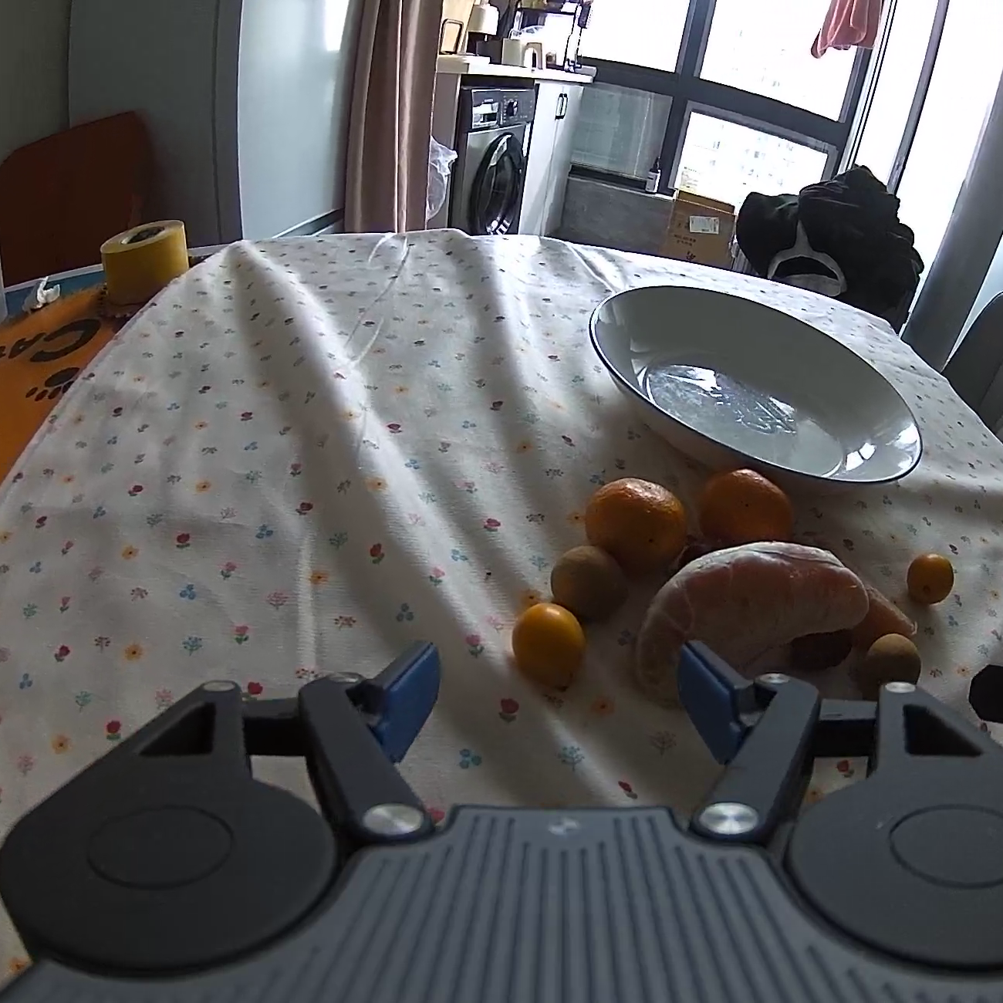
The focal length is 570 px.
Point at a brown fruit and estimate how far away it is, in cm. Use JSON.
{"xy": [588, 579], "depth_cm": 20.5}
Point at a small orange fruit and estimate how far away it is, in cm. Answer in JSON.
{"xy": [635, 520], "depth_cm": 21.3}
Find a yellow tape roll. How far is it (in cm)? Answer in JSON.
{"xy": [142, 259], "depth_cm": 34.0}
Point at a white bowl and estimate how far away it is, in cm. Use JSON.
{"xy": [729, 377], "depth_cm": 35.9}
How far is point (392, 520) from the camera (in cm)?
22.4
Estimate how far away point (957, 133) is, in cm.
108.8
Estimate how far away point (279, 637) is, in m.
0.18
